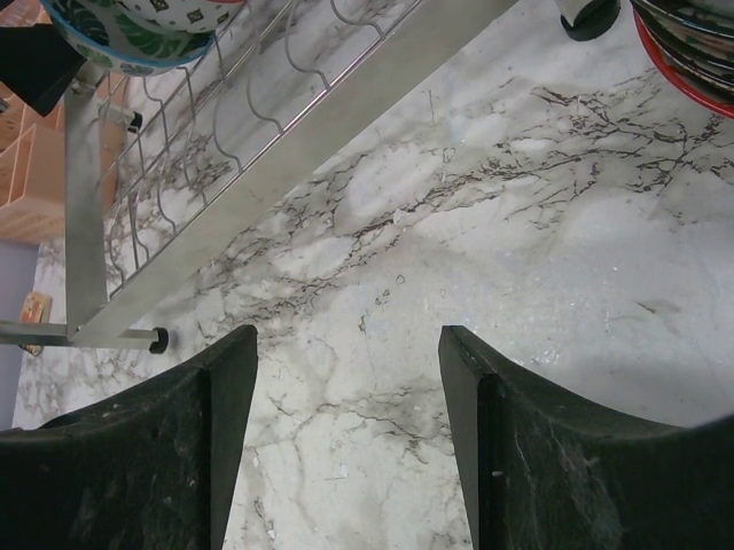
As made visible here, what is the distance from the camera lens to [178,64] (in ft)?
1.027

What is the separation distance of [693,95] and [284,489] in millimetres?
286

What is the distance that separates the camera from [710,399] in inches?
6.16

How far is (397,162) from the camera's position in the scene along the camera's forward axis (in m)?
0.264

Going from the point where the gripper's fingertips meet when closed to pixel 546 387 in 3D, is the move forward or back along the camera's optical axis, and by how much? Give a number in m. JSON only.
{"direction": "back", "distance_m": 0.058}

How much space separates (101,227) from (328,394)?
24.7cm

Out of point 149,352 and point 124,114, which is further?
point 124,114

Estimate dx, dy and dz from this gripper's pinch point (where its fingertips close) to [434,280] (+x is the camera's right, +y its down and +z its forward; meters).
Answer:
(0.041, -0.017, 0.088)

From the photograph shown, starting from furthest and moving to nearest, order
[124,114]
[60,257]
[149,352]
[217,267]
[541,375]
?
[60,257]
[124,114]
[149,352]
[217,267]
[541,375]

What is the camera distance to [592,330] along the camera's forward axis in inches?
7.25

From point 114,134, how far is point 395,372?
0.498 m

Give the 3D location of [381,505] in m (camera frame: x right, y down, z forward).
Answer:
(0.006, 0.121, 0.238)

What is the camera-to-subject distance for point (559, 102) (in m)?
0.207

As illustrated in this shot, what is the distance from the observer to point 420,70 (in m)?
0.188

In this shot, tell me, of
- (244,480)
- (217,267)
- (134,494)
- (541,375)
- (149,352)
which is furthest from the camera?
(149,352)

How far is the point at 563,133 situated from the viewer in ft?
0.668

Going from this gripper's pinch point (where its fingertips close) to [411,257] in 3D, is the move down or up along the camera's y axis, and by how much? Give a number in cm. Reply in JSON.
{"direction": "up", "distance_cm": 2.9}

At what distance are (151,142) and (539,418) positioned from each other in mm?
530

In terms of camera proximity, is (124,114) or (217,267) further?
(124,114)

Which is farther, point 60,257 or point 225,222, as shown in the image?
point 60,257

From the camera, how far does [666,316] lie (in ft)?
0.552

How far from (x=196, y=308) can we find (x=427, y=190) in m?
0.238

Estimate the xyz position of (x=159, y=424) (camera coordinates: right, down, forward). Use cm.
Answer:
(-3.6, 2.5, 7.7)

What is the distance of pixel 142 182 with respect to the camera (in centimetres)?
49.6

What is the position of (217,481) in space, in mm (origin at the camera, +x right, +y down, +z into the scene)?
(-36, 49, 107)

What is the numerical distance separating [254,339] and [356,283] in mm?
132

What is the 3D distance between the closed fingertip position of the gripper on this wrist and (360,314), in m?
0.117
